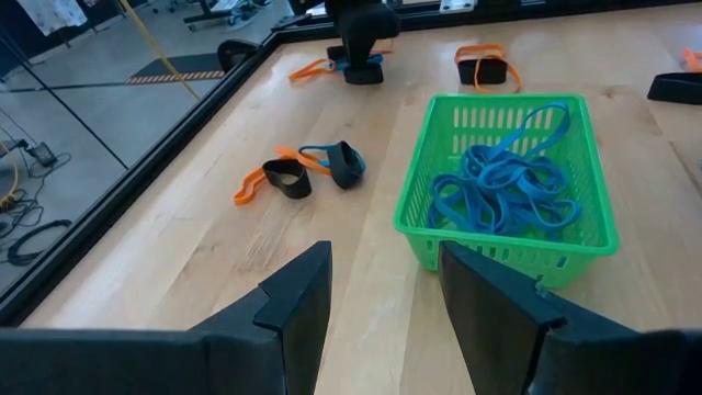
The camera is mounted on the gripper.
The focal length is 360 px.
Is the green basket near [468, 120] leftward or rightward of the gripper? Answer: right
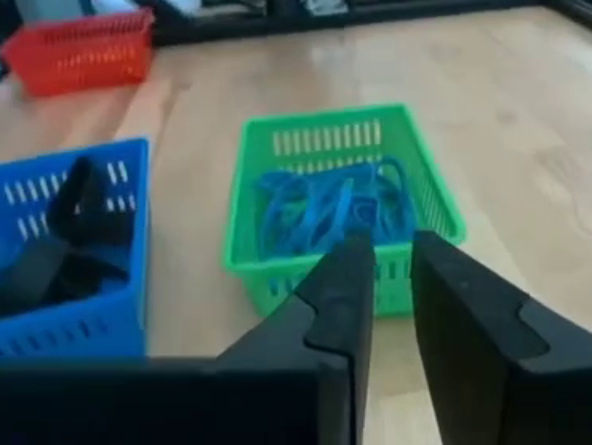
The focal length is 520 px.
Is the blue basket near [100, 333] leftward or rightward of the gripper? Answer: left
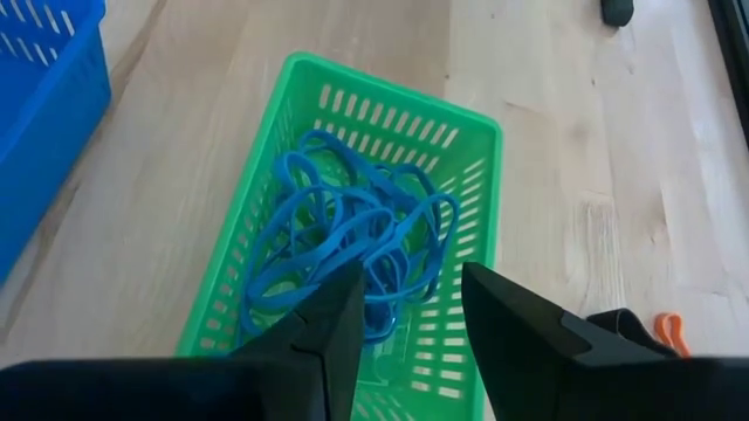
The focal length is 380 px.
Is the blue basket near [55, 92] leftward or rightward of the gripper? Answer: left
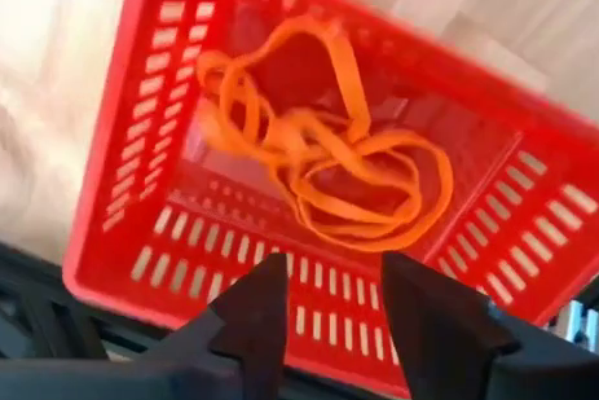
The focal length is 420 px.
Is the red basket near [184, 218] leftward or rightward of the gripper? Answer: left
